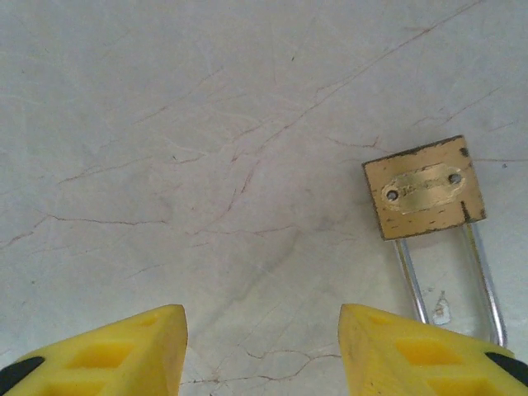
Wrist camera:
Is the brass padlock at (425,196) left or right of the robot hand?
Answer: right
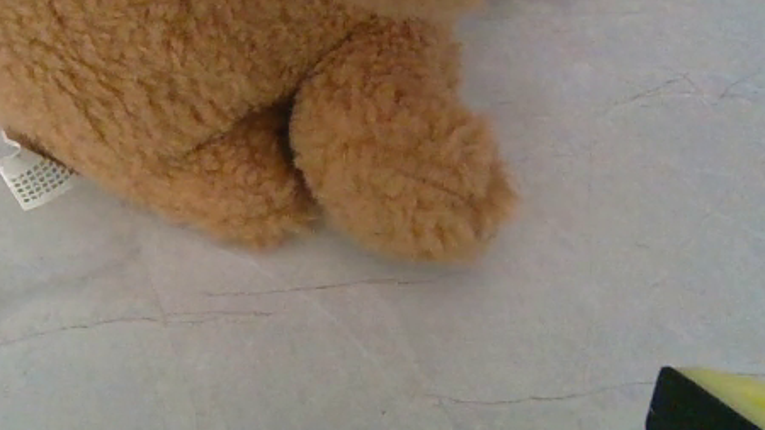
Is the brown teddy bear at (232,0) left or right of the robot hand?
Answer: left
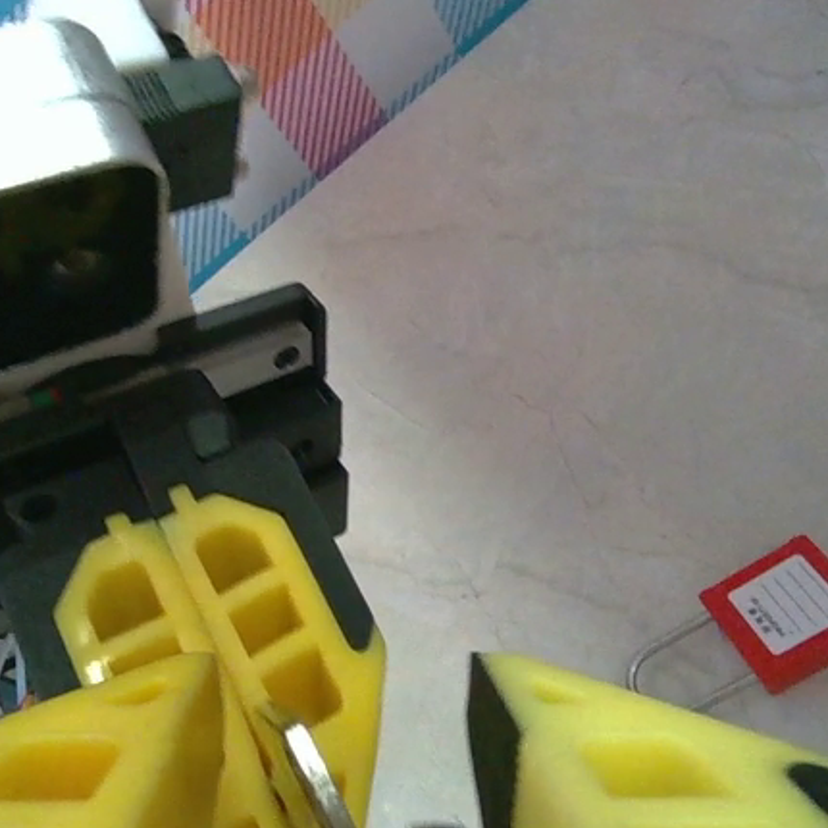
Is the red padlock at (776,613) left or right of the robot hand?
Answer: right
